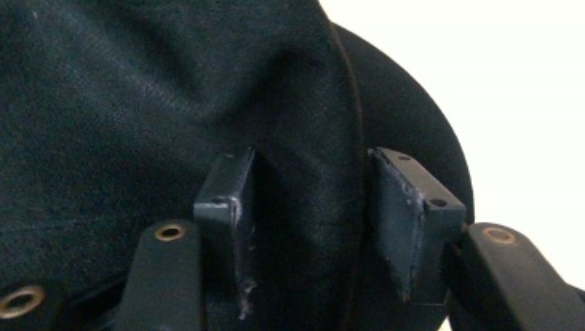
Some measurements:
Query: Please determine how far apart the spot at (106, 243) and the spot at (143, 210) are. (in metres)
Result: Around 0.017 metres, point to point.
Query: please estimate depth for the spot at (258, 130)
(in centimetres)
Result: That's 10.5 centimetres.
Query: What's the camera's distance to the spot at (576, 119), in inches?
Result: Approximately 6.4 inches.
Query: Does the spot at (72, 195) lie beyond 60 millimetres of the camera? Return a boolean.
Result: true
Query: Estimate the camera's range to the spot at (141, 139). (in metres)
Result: Maybe 0.114 metres.
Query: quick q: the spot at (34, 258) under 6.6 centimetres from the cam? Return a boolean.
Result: false
